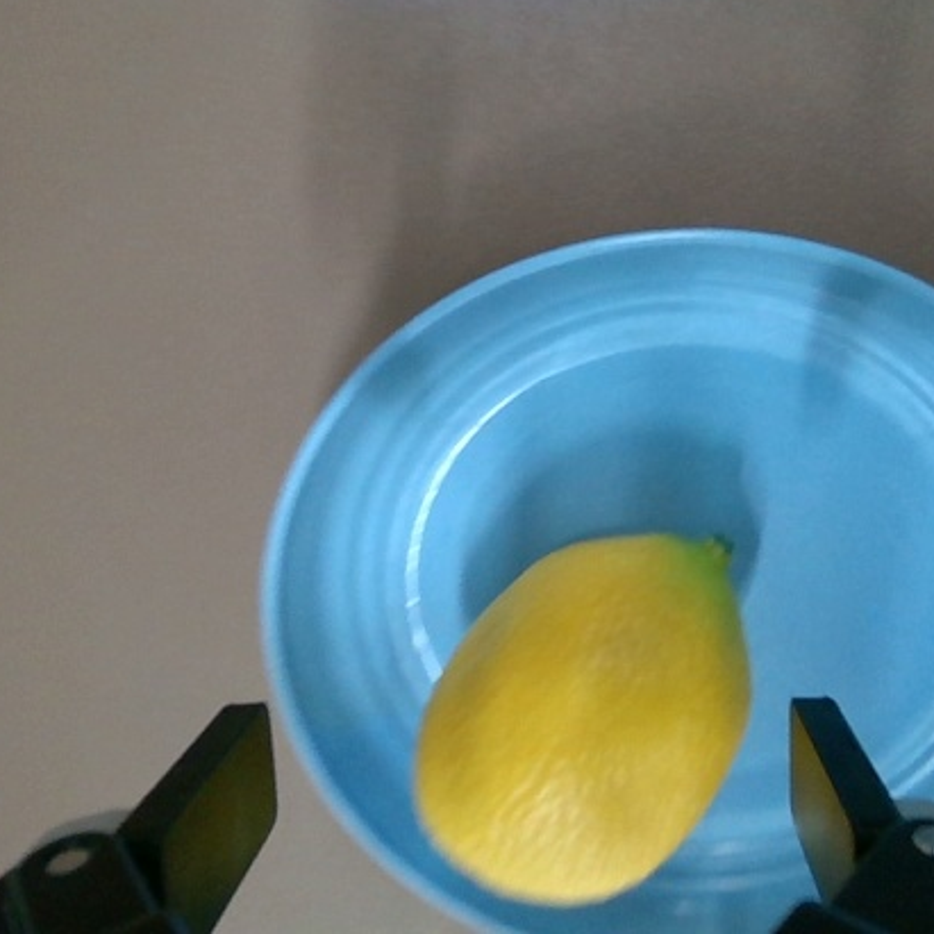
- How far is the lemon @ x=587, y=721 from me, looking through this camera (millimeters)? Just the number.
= 159
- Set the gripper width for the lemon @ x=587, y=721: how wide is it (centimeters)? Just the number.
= 5.8
